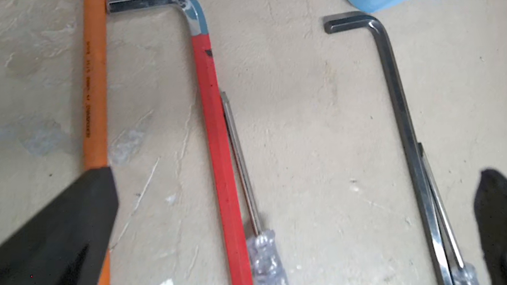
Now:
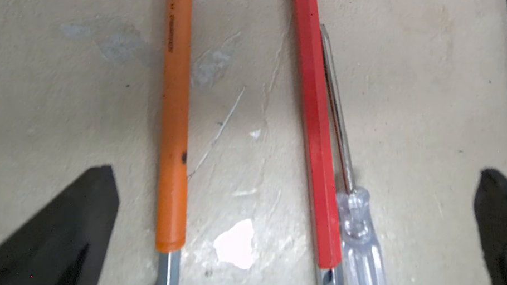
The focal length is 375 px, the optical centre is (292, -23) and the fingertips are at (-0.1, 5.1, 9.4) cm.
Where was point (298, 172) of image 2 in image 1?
[212, 226]
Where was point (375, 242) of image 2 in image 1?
[283, 275]
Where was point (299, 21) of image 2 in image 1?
[202, 93]
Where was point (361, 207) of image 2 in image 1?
[267, 244]
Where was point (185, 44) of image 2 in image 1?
[101, 128]
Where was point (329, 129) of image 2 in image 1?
[235, 181]
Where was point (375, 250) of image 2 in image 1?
[283, 282]
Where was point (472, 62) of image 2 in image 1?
[354, 103]
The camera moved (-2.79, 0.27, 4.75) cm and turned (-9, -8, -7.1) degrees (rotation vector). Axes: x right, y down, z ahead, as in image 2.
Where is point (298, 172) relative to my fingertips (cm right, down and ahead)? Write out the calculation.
Same point in image 1: (212, 226)
Lens distortion: small
Corrected for the turn = (212, 226) rotated by (9, 8, 7.1) degrees = (246, 137)
Parallax in x = 246 − 298 = -52 px
Pixels from centre = 246 − 292 = -46 px
Depth = (focal length × move right − pixels from centre × move ahead) ÷ parallax = (375 × (-2.79) − (-46) × 4.75) ÷ (-52) = (-1046.25 − (-218.5)) ÷ (-52) = -827.75 ÷ (-52) = 15.9 cm
Right of the camera ≈ 0.3 cm
Down from the camera ≈ 7.8 cm
Offset = (right, down, depth) − fingertips = (0.3, 7.8, 15.9) − (-0.1, 5.1, 9.4) = (0.4, 2.7, 6.5) cm
Would the fingertips close on that exact spot? no
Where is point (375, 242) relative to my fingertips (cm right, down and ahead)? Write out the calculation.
Same point in image 1: (283, 275)
Lens distortion: small
Corrected for the turn = (283, 275) rotated by (9, 8, 7.1) degrees = (304, 189)
Parallax in x = 304 − 375 = -71 px
Pixels from centre = 304 − 292 = 12 px
Depth = (focal length × move right − pixels from centre × move ahead) ÷ parallax = (375 × (-2.79) − 12 × 4.75) ÷ (-71) = (-1046.25 − 57) ÷ (-71) = -1103.25 ÷ (-71) = 15.5 cm
Right of the camera ≈ 3.5 cm
Down from the camera ≈ 10.3 cm
Offset = (right, down, depth) − fingertips = (3.5, 10.3, 15.5) − (-0.1, 5.1, 9.4) = (3.6, 5.2, 6.1) cm
Would the fingertips close on that exact spot? no
